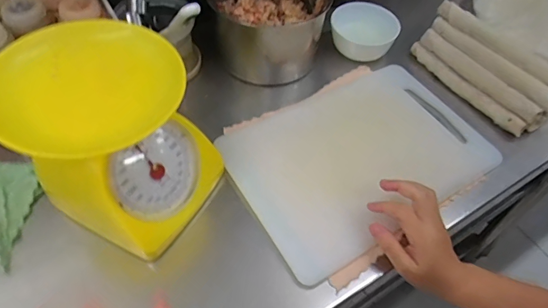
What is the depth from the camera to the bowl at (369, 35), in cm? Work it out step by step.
Edge pixels: (330, 30), (401, 30)
Actual size across the view: about 11.1 cm
Apparent size = 401 - 330 = 71 px
Focal length: about 420 px
Distance = focal length * actual size / apparent size = 420 * 11.1 / 71 = 65.7 cm
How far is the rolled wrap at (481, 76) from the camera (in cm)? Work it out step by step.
Edge pixels: (423, 34), (536, 119)
Actual size across the view: about 20.7 cm
Apparent size = sqrt((536 - 423)^2 + (119 - 34)^2) = 141 px
Distance = focal length * actual size / apparent size = 420 * 20.7 / 141 = 61.7 cm
